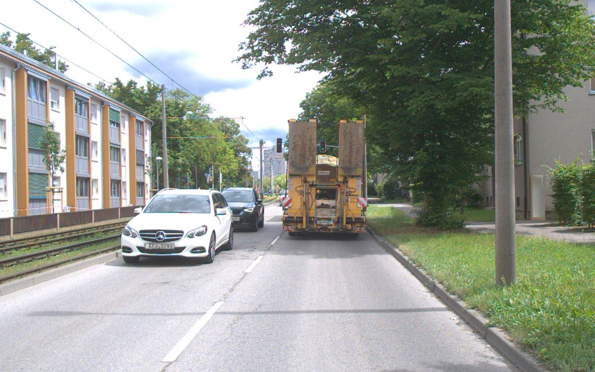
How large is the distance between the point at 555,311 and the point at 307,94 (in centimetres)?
6568

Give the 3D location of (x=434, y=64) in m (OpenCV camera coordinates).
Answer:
(4.01, -3.37, 18.23)

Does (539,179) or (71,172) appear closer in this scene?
(539,179)

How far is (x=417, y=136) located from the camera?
19.8m

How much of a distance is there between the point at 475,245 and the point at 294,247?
17.5 feet

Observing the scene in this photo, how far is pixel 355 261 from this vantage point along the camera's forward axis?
44.8 ft

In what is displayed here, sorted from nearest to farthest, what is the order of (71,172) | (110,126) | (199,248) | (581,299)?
1. (581,299)
2. (199,248)
3. (71,172)
4. (110,126)

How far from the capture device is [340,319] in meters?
7.62

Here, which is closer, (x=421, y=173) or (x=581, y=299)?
(x=581, y=299)

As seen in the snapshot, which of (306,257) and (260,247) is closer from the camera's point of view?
(306,257)

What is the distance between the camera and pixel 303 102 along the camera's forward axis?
231ft

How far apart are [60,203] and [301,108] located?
35408 millimetres

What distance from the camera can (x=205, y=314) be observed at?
26.0 feet

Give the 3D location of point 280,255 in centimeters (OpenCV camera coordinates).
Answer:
(-41, 157, 1483)

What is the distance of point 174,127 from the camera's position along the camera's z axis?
6635 cm

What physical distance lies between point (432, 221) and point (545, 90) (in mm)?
5564

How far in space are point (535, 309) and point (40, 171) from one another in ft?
114

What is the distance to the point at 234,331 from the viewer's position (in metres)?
7.01

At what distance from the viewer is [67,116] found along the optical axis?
1646 inches

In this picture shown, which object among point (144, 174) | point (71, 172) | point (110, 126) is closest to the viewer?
point (71, 172)

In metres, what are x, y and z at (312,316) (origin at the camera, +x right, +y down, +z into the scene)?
(0.19, 1.52, 7.70)

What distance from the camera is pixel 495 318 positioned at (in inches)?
260

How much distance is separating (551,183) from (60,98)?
31055mm
